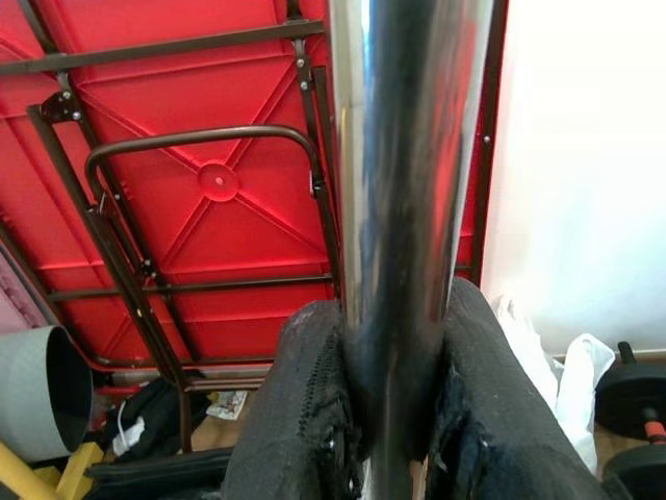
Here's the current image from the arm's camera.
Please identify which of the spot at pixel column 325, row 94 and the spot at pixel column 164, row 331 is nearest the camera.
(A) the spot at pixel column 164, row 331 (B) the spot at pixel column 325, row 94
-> (B)
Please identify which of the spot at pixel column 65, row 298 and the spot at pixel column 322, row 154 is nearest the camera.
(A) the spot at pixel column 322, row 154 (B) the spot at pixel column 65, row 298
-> (A)
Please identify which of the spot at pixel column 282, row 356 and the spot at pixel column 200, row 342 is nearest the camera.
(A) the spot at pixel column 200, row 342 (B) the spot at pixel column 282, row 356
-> (B)
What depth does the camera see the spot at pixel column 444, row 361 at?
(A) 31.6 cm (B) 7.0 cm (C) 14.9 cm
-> (B)
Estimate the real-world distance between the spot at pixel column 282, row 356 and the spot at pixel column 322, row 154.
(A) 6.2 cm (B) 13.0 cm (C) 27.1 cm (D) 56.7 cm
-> (D)
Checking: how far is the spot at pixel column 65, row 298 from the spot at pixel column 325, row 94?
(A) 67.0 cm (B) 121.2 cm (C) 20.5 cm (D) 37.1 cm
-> (A)
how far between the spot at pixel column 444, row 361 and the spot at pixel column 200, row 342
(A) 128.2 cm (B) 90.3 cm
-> (B)
